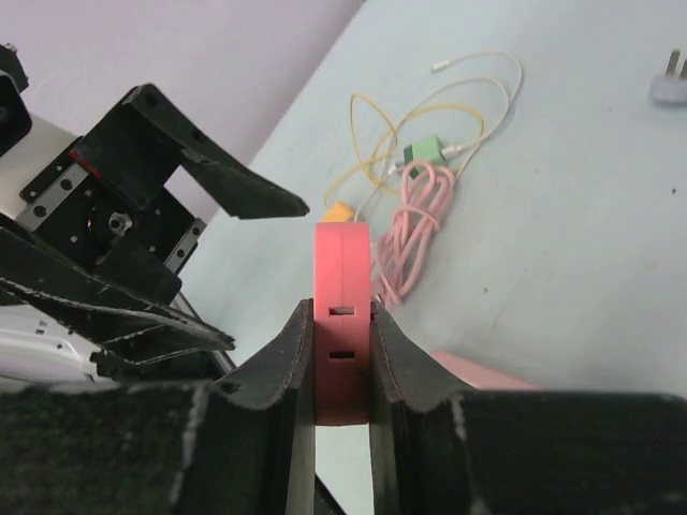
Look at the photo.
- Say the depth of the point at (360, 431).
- 41.4 cm
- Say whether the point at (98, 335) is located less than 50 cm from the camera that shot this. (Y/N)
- Y
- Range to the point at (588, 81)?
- 43.7 cm
